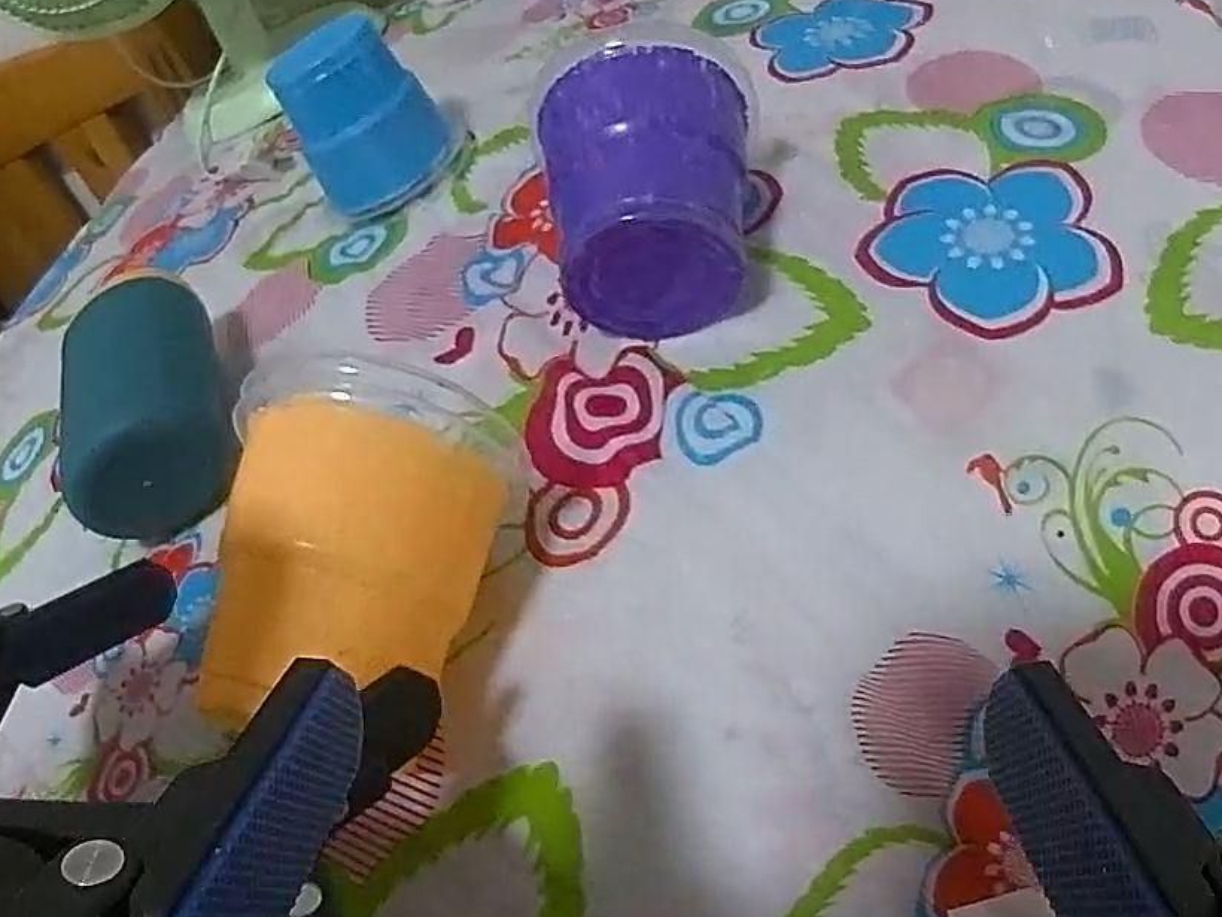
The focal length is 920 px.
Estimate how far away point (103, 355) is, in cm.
28.4
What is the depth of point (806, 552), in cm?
21.1
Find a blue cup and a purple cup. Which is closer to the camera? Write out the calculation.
Blue cup: pixel (376, 136), depth ≈ 36.4 cm
Purple cup: pixel (649, 123), depth ≈ 25.5 cm
Compare the depths: 25.5 < 36.4
Answer: purple cup
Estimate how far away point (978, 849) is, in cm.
15.3
